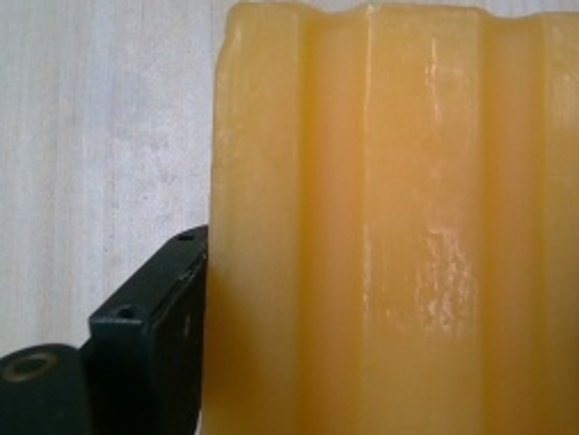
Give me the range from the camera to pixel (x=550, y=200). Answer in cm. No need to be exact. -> 7 cm
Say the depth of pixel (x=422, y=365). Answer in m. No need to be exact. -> 0.07 m
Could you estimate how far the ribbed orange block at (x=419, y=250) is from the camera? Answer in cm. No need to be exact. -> 7 cm
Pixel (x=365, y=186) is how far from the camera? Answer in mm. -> 72 mm
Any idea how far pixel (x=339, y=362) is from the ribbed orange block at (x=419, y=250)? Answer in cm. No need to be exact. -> 2 cm
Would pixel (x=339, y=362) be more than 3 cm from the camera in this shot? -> yes
